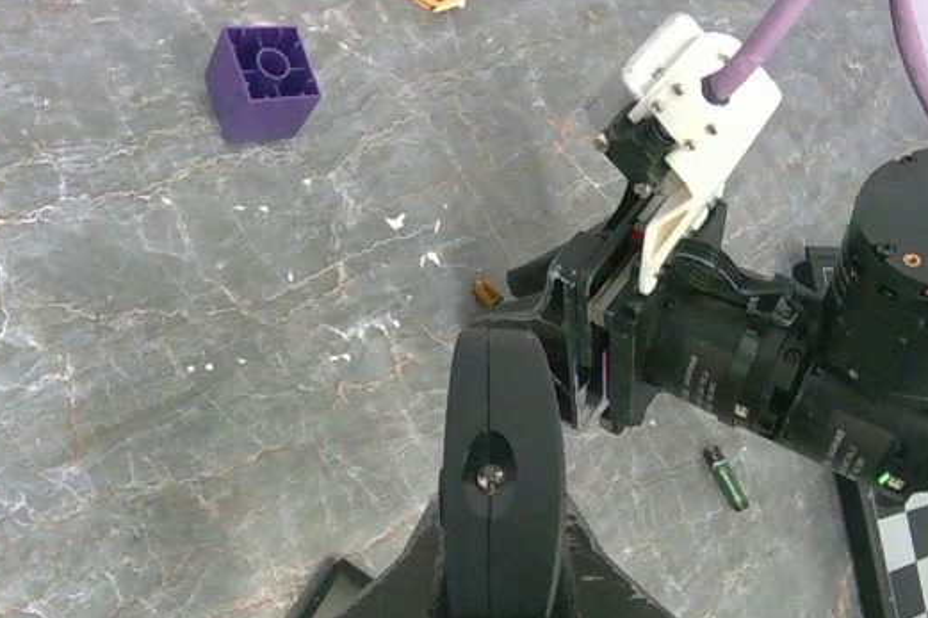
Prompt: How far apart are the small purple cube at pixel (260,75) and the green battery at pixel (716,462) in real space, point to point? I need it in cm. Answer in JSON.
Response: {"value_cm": 32}

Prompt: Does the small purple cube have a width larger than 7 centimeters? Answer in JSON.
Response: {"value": false}

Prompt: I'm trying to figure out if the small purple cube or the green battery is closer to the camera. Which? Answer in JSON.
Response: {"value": "small purple cube"}

